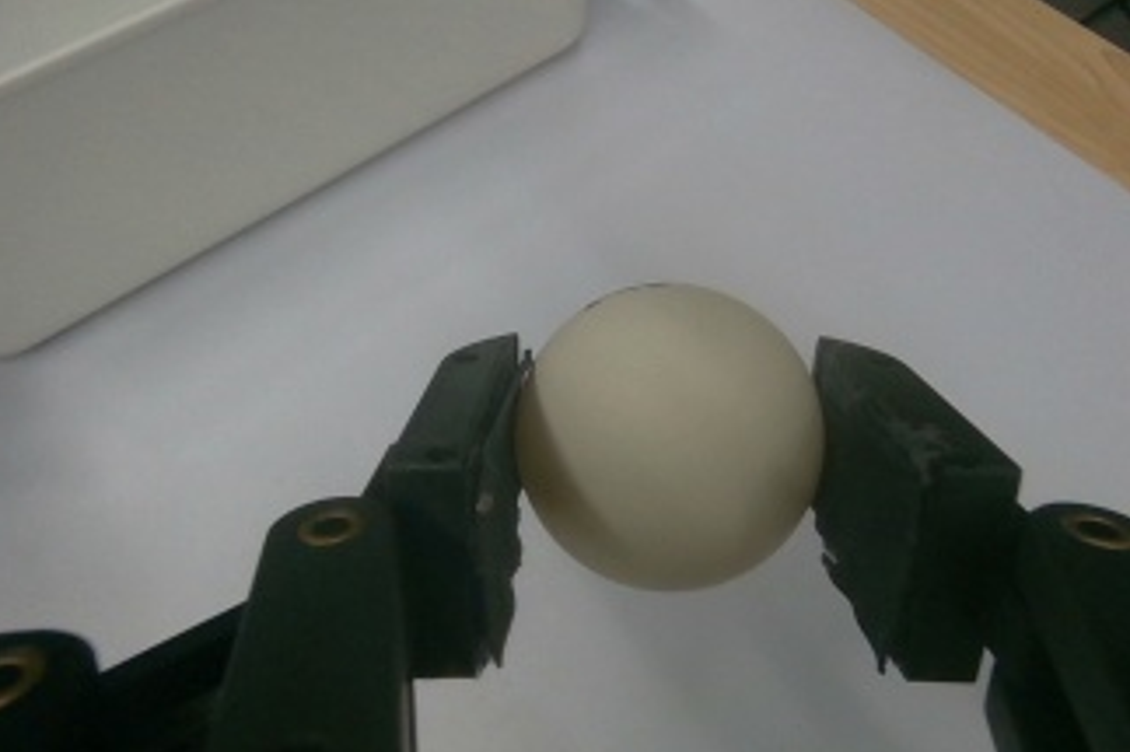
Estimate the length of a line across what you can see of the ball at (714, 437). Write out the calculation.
Physical size ~ 3.6 cm
Edge pixels: (519, 437), (820, 437)
Size in the image = 820 - 519 = 301 px
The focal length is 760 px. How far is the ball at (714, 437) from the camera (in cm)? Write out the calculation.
Depth = focal length * physical size / size in the image = 760 * 3.6 / 301 = 9.1 cm
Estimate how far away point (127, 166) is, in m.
0.230
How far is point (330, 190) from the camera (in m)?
0.295
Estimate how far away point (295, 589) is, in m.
0.061
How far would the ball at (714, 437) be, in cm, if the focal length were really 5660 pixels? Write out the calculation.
Depth = focal length * physical size / size in the image = 5660 * 3.6 / 301 = 67.7 cm
